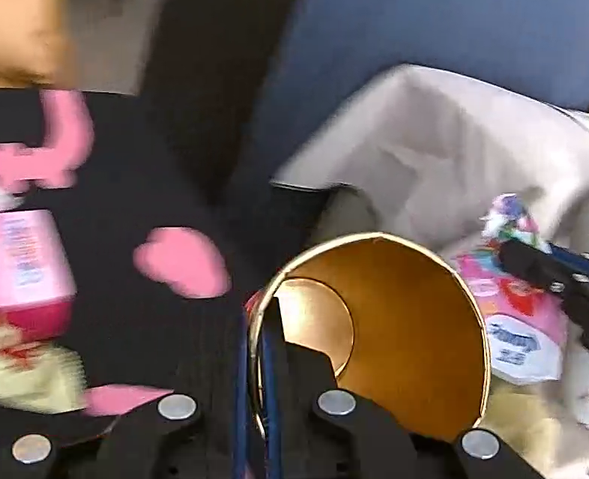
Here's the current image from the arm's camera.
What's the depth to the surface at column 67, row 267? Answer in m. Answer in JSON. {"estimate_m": 0.302}
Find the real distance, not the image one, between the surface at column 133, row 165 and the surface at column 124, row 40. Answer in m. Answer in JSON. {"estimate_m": 1.741}
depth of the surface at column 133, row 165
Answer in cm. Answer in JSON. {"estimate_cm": 41.7}
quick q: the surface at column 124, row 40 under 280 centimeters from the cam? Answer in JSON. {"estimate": true}
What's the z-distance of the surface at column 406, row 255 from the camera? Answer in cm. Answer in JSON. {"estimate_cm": 13.3}
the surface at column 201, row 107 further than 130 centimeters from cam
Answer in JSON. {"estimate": false}
